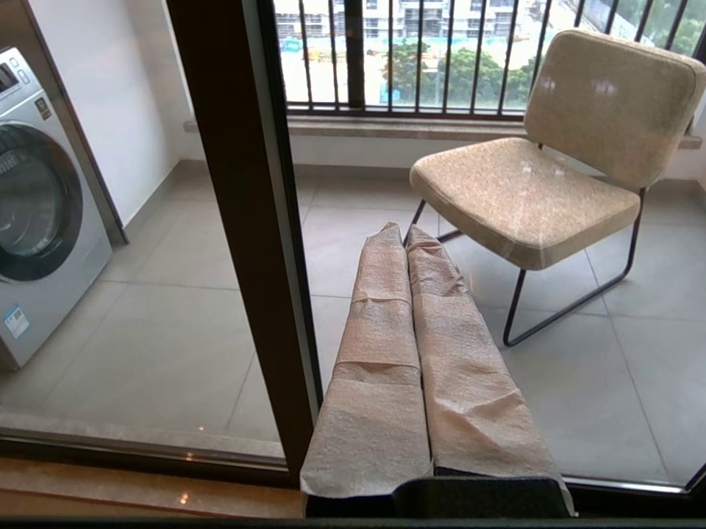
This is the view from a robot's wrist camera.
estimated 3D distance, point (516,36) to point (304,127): 0.81 m
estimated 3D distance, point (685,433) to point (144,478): 1.31 m
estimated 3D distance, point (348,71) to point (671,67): 1.07 m
